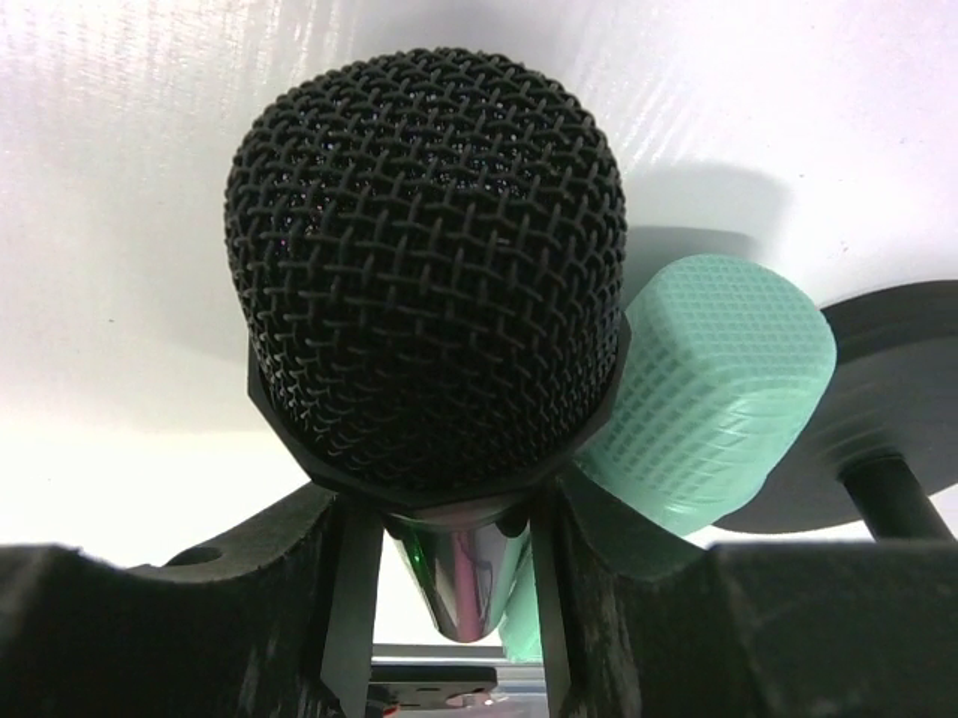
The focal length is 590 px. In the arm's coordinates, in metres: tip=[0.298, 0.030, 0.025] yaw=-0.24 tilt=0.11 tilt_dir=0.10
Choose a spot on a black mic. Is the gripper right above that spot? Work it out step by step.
Black mic: at (427, 202)
Going straight down, the gripper lands at: (459, 439)
Offset right in the picture ≈ -0.003 m
Offset up in the picture ≈ 0.087 m
Picture right, in the arm's axes = (cos(yaw), sin(yaw)) = (cos(-0.24), sin(-0.24)) = (0.971, -0.238)
Picture up, in the arm's axes = (-sin(yaw), cos(yaw)) = (0.238, 0.971)
Move = offset right × picture right + offset up × picture up = -0.003 × (0.971, -0.238) + 0.087 × (0.238, 0.971) = (0.018, 0.085) m
Target = tip + move = (0.298, 0.030) + (0.018, 0.085) = (0.316, 0.115) m
Distance to move = √(0.018² + 0.085²) = 0.087 m
Lined up (within 0.02 m)? 0.087 ≥ 0.02, so no
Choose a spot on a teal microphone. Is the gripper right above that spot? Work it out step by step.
Teal microphone: at (729, 365)
Going straight down, the gripper lands at: (459, 439)
Offset right in the picture ≈ 0.046 m
Offset up in the picture ≈ 0.048 m
Picture right, in the arm's axes = (cos(yaw), sin(yaw)) = (cos(-0.24), sin(-0.24)) = (0.971, -0.238)
Picture up, in the arm's axes = (-sin(yaw), cos(yaw)) = (0.238, 0.971)
Move = offset right × picture right + offset up × picture up = 0.046 × (0.971, -0.238) + 0.048 × (0.238, 0.971) = (0.056, 0.036) m
Target = tip + move = (0.298, 0.030) + (0.056, 0.036) = (0.354, 0.066) m
Distance to move = √(0.056² + 0.036²) = 0.067 m
Lined up (within 0.02 m)? 0.067 ≥ 0.02, so no
